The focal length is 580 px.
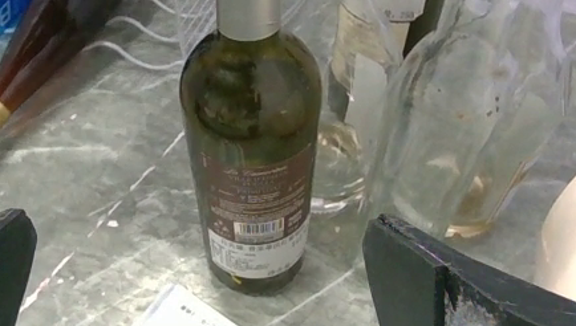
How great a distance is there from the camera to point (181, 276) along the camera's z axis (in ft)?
1.400

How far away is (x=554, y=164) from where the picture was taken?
50.3 cm

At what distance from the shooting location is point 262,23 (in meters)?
0.249

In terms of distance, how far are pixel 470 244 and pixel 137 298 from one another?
0.829ft

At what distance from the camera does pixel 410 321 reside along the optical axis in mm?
118

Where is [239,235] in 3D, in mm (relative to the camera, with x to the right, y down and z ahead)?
(-30, 43, 344)

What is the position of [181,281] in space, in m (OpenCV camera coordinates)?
(-0.081, 0.088, 0.425)

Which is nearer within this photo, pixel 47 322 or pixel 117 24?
pixel 47 322

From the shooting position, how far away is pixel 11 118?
51.4 cm

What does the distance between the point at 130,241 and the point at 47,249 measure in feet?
0.217

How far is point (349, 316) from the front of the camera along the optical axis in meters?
0.415

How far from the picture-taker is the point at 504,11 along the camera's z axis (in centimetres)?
25.0

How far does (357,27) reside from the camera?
403 mm

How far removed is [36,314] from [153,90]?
0.234m

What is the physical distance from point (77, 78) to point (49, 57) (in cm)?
4.7

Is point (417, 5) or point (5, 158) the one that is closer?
point (417, 5)

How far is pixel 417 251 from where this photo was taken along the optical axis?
4.53 inches

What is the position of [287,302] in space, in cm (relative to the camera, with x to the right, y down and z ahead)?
(-0.2, 10.0, 41.8)

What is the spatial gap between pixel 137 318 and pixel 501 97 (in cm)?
28.0

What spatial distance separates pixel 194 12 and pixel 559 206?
1.316 feet

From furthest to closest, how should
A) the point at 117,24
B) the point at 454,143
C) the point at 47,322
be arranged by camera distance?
the point at 117,24 → the point at 47,322 → the point at 454,143

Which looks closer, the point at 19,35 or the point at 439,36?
the point at 439,36

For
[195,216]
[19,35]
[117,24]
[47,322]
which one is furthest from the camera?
[117,24]
